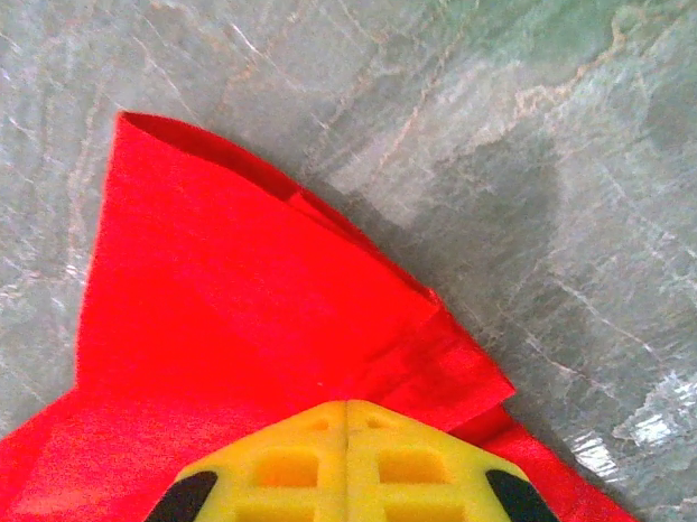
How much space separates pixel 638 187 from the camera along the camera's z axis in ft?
0.307

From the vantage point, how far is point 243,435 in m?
0.125

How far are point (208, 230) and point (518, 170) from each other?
0.077 m

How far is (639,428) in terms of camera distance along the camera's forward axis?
0.332 ft

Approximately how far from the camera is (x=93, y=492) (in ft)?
0.477

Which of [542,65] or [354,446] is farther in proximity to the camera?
[542,65]

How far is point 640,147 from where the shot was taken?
0.302 feet

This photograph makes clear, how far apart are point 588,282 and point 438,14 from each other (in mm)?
70

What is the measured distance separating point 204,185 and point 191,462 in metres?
0.084

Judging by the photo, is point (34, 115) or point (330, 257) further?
point (34, 115)

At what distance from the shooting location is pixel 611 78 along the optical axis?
0.301ft

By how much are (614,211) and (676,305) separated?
0.080 feet

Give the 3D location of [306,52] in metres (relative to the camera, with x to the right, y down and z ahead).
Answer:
(-0.011, -0.053, 0.110)

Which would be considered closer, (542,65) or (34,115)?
(542,65)

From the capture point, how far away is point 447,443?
0.234 feet

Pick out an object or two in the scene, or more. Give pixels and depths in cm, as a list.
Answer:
- red t-shirt (232,328): 11.8 cm

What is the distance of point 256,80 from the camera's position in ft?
0.376

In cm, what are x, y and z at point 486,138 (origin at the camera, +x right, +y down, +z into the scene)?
(3.2, -2.8, 10.1)
